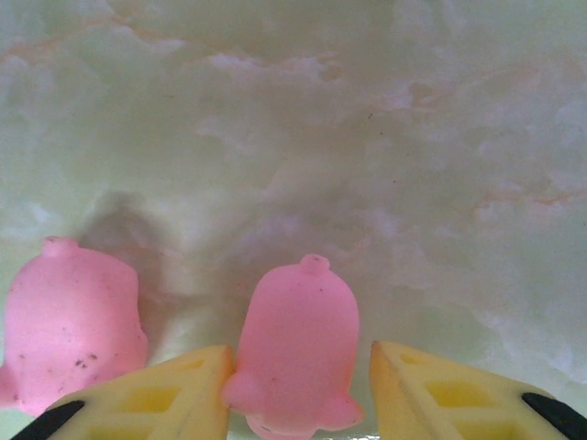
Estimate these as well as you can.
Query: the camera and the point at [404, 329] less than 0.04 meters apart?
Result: no
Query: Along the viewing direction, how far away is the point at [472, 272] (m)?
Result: It's roughly 0.109 meters from the lens.
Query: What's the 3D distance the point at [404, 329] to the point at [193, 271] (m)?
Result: My estimate is 0.066 meters.
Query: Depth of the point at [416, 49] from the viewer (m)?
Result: Its depth is about 0.112 meters.
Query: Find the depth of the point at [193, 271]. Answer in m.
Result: The point at [193, 271] sits about 0.108 meters away.
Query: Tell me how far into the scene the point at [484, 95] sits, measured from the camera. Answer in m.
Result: Around 0.112 meters.
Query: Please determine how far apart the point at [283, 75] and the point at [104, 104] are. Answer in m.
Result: Looks like 0.056 meters.
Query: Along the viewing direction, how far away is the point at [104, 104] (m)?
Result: Maybe 0.109 meters.
